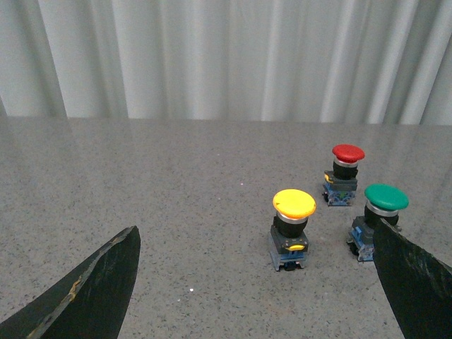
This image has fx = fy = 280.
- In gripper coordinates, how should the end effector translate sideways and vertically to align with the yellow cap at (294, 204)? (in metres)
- Right 0.053 metres; down 0.082 metres.
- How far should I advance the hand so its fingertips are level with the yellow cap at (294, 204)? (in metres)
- 0.129 metres.
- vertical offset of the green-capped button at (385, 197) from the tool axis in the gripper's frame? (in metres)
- Down 0.083 metres.
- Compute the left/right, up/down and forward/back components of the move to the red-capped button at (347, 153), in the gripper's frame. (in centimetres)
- Right 13.9 centimetres; down 7.9 centimetres; forward 22.9 centimetres.
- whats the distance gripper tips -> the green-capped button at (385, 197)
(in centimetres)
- 21.7 centimetres.
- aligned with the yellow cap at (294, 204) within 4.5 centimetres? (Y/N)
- N.
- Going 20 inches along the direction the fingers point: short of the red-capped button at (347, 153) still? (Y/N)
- N.
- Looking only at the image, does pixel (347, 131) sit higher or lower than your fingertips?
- Higher.
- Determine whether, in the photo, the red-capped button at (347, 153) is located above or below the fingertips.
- Above.
